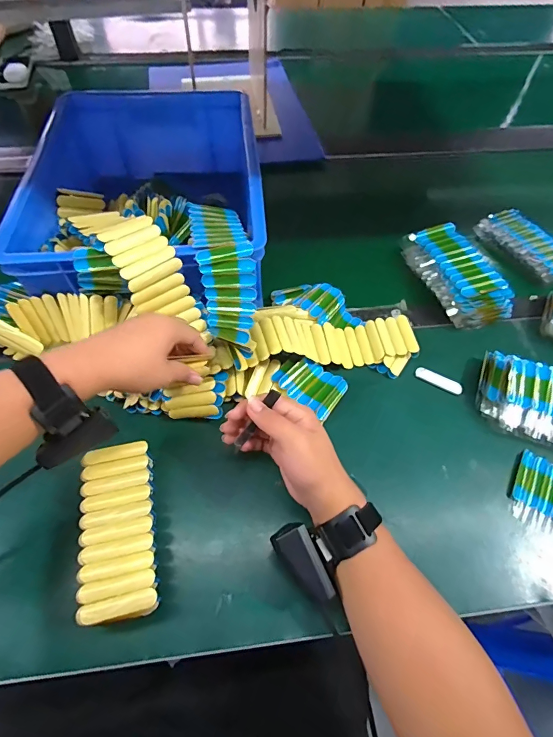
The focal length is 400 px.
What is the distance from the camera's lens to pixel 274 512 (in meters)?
0.44

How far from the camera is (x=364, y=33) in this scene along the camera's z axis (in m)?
2.25

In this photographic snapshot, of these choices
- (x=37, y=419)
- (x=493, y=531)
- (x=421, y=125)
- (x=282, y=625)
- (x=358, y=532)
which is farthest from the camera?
(x=421, y=125)

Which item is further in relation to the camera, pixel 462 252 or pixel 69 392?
pixel 462 252

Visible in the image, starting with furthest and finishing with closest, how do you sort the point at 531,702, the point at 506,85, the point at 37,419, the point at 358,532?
1. the point at 506,85
2. the point at 531,702
3. the point at 358,532
4. the point at 37,419

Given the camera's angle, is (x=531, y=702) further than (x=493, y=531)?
Yes

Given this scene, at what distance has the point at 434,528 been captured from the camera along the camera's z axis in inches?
17.41

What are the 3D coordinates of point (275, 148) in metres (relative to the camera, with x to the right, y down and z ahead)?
(-0.003, -0.470, 0.850)

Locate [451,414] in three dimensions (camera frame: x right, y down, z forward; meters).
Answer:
(0.222, 0.059, 0.505)

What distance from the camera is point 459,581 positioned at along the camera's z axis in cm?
40.8

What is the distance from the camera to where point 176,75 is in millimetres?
1030

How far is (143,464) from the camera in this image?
1.341 feet

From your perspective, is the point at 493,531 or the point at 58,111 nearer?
the point at 493,531

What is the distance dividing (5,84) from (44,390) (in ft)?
3.35

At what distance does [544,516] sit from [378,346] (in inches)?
10.46

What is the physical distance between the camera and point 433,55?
207.6cm

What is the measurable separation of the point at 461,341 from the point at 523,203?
161.1 cm

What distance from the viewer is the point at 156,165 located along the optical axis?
0.75m

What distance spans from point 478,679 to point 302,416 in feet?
0.83

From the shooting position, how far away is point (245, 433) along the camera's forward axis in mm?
403

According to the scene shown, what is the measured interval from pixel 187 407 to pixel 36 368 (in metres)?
0.18

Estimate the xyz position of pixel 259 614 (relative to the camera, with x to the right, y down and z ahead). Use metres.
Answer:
(-0.017, 0.242, 0.392)

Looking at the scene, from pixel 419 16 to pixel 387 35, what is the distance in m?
0.19
